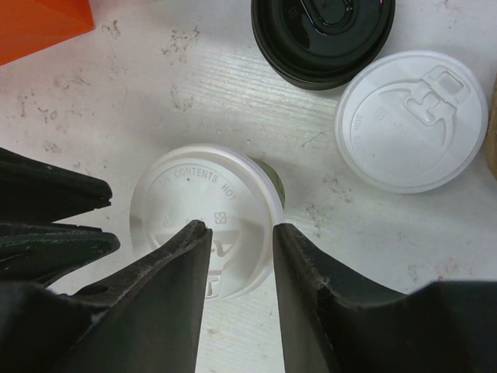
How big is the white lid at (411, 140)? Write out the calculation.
Actual size ≈ 8.6 cm
Edges: (411, 51), (411, 193)
Size in pixels = 193 − 51 = 142 px
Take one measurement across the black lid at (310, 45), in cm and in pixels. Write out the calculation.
Actual size ≈ 7.8 cm
Edges: (258, 45), (383, 45)
Size in pixels = 383 − 258 = 125 px
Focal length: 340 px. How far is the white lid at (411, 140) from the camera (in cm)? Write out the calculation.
Depth = focal length × actual size / size in pixels = 340 × 8.6 / 142 = 20.6 cm
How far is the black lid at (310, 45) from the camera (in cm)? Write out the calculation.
Depth = focal length × actual size / size in pixels = 340 × 7.8 / 125 = 21.2 cm
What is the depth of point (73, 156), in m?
0.335
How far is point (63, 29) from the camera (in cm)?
29.8
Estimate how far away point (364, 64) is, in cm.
21.4
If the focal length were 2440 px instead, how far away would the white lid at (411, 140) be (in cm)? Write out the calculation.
Depth = focal length × actual size / size in pixels = 2440 × 8.6 / 142 = 147.8 cm
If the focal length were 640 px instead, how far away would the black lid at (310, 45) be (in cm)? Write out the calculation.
Depth = focal length × actual size / size in pixels = 640 × 7.8 / 125 = 39.9 cm
